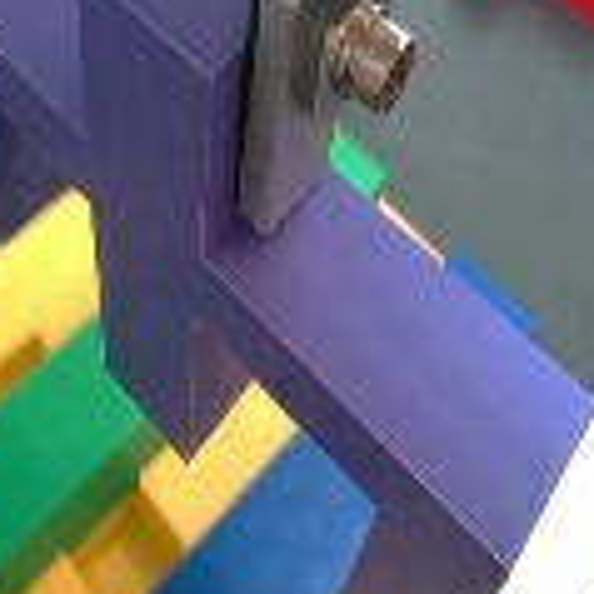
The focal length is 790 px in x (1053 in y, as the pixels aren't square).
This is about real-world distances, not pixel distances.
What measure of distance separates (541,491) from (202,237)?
0.063 metres

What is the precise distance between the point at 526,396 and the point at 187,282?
61mm

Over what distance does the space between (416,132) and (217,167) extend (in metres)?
0.354

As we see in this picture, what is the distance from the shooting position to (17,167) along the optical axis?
0.670 ft

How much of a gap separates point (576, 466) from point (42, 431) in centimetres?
20.0

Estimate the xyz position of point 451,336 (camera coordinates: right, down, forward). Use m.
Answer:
(0.026, 0.005, 0.142)

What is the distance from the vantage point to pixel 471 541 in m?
0.128

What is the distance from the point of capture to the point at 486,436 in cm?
13.5

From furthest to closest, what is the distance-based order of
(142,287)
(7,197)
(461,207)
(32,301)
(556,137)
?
(556,137) → (461,207) → (32,301) → (7,197) → (142,287)

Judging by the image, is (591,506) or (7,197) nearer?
(7,197)

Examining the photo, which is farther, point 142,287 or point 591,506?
point 591,506

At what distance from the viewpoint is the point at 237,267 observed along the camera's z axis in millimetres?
142

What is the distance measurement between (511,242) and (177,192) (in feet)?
1.096

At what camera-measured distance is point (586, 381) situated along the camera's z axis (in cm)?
40.7

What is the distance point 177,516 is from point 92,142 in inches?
6.07

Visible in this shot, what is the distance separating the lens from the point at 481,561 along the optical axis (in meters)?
0.130

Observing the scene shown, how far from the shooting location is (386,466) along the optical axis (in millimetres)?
134

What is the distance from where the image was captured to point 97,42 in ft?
0.420

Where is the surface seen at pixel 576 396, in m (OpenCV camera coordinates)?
(0.046, 0.012, 0.141)

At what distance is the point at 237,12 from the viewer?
121mm

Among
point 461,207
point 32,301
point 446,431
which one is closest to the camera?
point 446,431

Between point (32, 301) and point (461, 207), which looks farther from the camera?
point (461, 207)

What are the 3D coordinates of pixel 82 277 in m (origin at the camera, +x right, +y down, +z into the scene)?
(-0.089, -0.006, 0.316)
